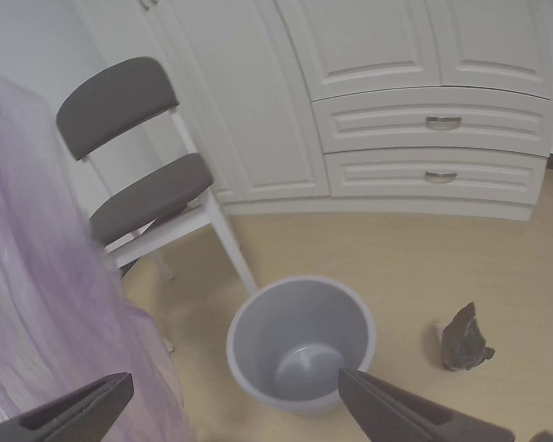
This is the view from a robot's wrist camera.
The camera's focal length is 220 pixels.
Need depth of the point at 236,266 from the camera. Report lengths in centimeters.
50.8 centimeters.
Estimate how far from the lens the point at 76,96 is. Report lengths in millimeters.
479 millimeters.
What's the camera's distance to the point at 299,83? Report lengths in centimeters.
68.5 centimeters.
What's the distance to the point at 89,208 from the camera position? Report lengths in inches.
34.5 inches.
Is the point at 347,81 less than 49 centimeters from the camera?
No.
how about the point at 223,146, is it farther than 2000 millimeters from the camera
No.
